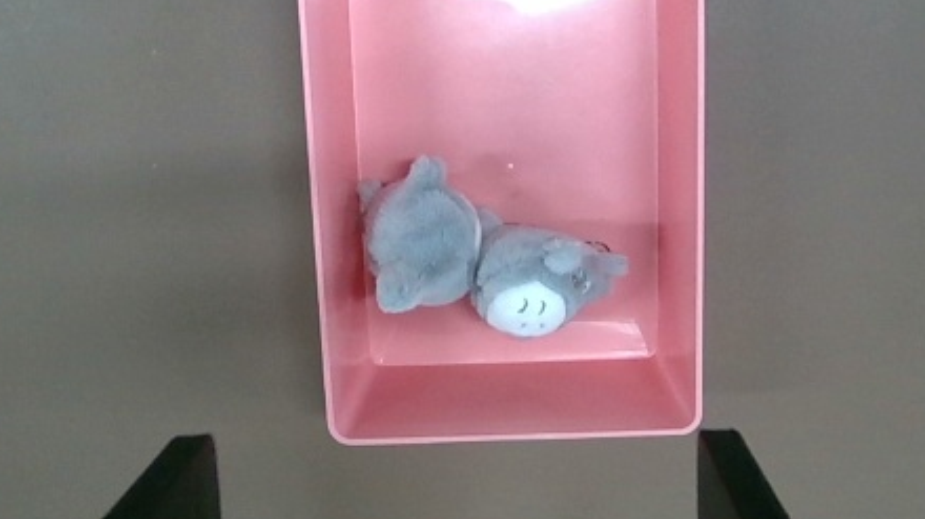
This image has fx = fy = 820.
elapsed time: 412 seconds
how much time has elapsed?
412 seconds
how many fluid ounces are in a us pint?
16 fluid ounces
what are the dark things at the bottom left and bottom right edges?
the gripper's fingers
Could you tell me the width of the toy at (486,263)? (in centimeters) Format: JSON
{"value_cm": 8.4}
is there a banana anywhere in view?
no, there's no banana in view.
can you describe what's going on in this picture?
a pink rectangular bin sits on a plain grey-brown surface, seen from above. inside it is a grey plush animal with a white muzzle, lying on its side. two dark gripper fingers poke in at the bottom corners of the view.
